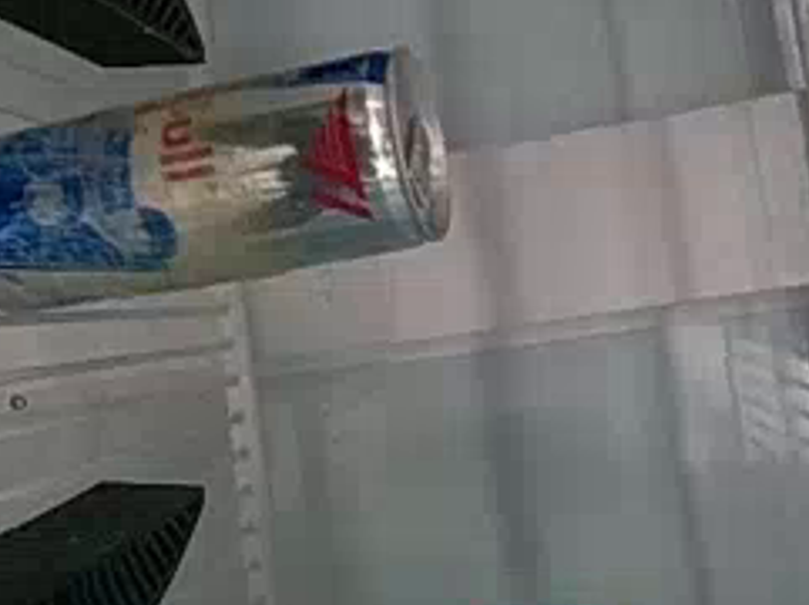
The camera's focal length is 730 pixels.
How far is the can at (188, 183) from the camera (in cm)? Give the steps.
Physical size: about 4.8 cm
Opposite edges: (170, 98), (210, 282)
Size in pixels = sqrt((210 - 170)^2 + (282 - 98)^2) = 188 px
Depth = focal length * physical size / size in pixels = 730 * 4.8 / 188 = 18.6 cm
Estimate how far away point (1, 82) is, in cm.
23.6
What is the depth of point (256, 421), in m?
0.353
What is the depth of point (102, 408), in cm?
27.1
